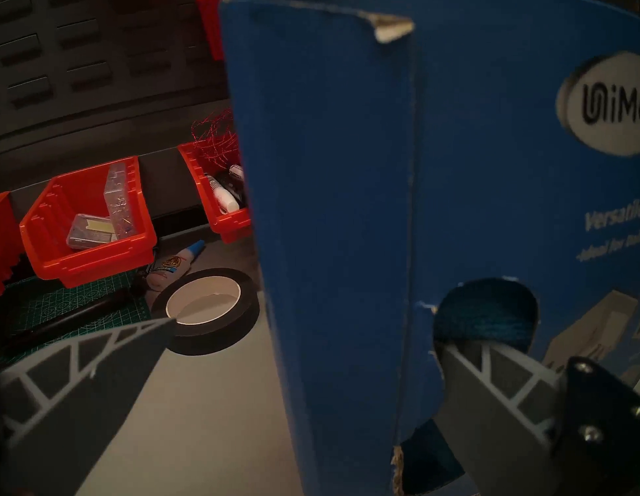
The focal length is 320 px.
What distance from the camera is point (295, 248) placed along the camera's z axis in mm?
61

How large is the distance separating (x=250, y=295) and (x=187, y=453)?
0.15m

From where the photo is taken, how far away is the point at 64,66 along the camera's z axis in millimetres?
291

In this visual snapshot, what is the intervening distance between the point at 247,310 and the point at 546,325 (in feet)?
0.86

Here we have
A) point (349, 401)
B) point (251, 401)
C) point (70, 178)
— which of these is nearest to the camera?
point (349, 401)

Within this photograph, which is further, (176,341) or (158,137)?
(158,137)

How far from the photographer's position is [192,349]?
283 millimetres

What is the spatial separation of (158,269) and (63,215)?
0.13 metres

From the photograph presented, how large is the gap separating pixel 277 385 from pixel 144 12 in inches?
16.88

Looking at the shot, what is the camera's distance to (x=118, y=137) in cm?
35.5

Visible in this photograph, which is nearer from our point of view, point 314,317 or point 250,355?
point 314,317

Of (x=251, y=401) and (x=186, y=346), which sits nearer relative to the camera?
(x=251, y=401)

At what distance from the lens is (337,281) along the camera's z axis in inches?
2.56

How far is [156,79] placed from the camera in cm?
34.9

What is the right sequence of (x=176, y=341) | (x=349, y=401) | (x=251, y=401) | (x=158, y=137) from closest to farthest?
(x=349, y=401), (x=251, y=401), (x=176, y=341), (x=158, y=137)

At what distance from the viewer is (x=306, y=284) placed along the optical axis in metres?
0.07

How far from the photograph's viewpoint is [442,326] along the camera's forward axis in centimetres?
8.4

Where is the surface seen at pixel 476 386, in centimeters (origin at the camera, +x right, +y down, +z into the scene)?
(3.5, 3.1, 7.1)

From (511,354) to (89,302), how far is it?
40.3 centimetres

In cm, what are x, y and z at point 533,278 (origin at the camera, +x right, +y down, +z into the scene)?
(4.9, 0.7, 7.3)

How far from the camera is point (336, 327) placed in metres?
0.07

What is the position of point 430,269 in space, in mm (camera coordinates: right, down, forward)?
(23, 5, 67)

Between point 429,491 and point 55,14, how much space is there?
20.36 inches
